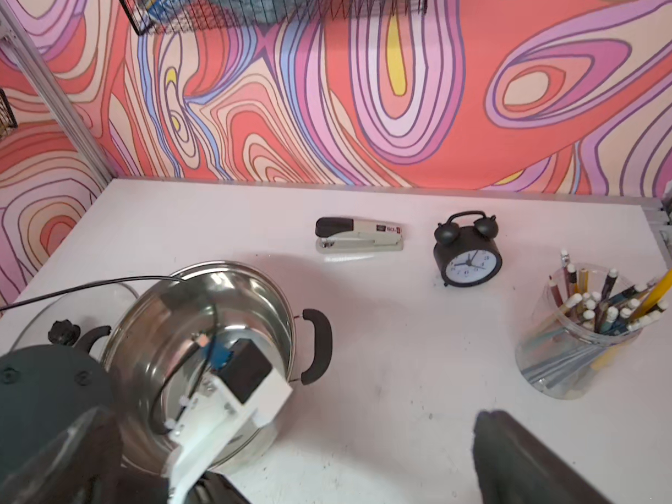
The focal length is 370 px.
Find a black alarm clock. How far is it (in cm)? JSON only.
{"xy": [469, 260], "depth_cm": 53.4}
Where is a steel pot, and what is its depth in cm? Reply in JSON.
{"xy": [227, 299], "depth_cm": 56.6}
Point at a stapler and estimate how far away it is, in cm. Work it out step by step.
Location: (344, 235)
Edge pixels: (316, 235), (401, 235)
Size in the image = 401 - 316 = 85 px
True size: about 14.5 cm
Depth = focal length * true size / size in the image = 370 * 14.5 / 85 = 63.1 cm
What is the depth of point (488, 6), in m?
0.53
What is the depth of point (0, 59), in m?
0.74
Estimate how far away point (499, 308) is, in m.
0.55
